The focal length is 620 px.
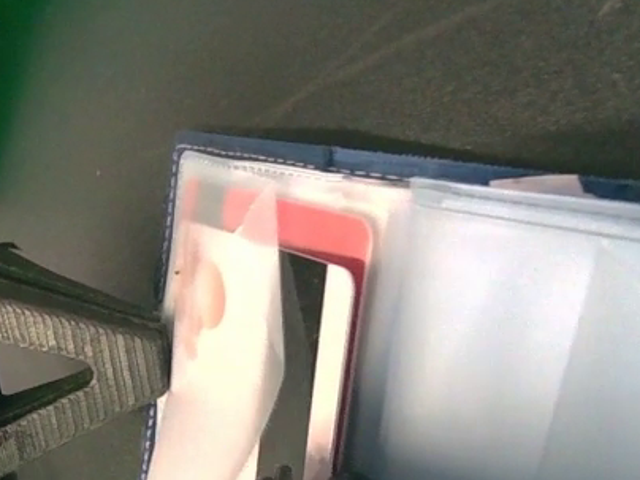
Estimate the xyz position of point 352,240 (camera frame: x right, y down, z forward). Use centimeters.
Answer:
(0.5, 0.0, 9.6)

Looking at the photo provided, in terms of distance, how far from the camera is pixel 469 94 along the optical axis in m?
0.085

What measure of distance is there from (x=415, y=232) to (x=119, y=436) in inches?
4.75

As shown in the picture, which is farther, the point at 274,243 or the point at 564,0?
the point at 274,243

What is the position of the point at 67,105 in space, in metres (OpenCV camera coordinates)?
(-0.083, -0.044, 0.204)

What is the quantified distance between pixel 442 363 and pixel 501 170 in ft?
0.087

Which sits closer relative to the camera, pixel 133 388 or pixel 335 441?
pixel 335 441

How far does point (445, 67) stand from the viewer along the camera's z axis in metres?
0.088

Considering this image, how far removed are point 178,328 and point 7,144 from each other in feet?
0.582

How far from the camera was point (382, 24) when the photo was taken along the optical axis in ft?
0.320

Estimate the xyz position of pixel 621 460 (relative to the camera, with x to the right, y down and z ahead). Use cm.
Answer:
(3.3, 2.4, 6.7)

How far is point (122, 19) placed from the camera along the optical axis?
0.561ft

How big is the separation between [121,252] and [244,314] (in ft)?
0.237

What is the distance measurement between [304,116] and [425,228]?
1.40 inches

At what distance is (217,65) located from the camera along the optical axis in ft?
0.437

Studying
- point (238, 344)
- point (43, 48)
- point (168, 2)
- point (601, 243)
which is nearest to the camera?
point (601, 243)

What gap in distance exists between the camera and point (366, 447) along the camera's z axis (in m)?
0.094

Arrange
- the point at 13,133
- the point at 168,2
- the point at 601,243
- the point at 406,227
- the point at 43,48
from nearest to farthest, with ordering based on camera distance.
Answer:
1. the point at 601,243
2. the point at 406,227
3. the point at 168,2
4. the point at 43,48
5. the point at 13,133

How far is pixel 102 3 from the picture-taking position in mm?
182

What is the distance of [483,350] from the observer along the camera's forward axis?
0.079 m

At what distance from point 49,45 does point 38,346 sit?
5.35 inches

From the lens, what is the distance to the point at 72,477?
198mm
